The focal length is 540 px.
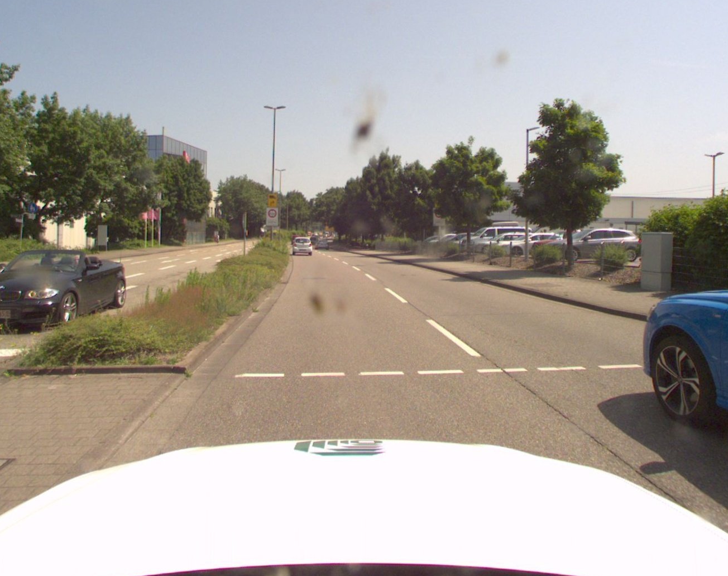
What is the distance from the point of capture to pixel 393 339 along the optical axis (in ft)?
27.2

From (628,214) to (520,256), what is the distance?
50812mm

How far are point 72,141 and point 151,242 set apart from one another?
31161 millimetres

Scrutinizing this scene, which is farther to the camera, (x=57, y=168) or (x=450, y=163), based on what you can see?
(x=57, y=168)

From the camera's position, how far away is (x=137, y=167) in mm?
50173

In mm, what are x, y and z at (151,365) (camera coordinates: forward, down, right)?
(6042, 840, -2398)

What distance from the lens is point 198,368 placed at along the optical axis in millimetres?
6364

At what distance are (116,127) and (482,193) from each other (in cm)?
3518

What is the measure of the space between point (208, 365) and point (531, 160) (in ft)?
55.5

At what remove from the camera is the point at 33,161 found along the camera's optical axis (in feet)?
124

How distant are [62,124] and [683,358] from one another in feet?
139

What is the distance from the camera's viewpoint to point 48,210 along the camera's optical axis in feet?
139

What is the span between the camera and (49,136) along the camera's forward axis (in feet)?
122

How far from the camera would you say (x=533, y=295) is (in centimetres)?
1427

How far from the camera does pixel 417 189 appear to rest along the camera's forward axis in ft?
153

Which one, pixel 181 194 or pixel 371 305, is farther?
pixel 181 194

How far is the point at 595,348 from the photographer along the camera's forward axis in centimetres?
766

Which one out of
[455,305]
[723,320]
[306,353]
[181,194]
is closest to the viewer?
[723,320]

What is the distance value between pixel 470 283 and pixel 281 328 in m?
9.98

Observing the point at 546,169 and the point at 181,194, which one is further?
the point at 181,194

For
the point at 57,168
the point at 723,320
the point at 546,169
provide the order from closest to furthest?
the point at 723,320 < the point at 546,169 < the point at 57,168

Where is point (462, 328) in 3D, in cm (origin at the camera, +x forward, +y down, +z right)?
(925, 64, 161)

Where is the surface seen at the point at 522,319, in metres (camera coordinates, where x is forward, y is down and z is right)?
(10.24, 0.53, 2.88)
